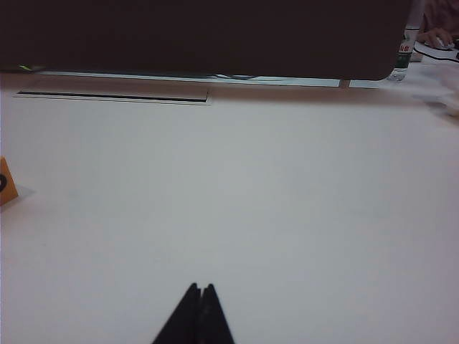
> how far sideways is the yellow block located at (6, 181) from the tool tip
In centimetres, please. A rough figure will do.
24 centimetres to the left, roughly.
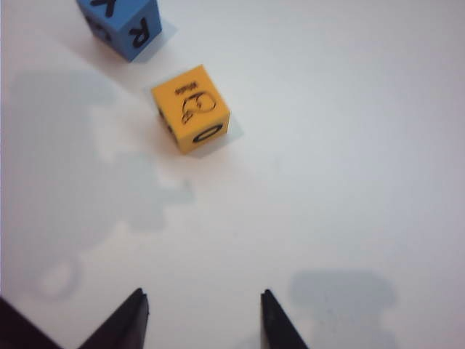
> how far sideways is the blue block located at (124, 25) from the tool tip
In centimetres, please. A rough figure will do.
9 centimetres to the left, roughly.
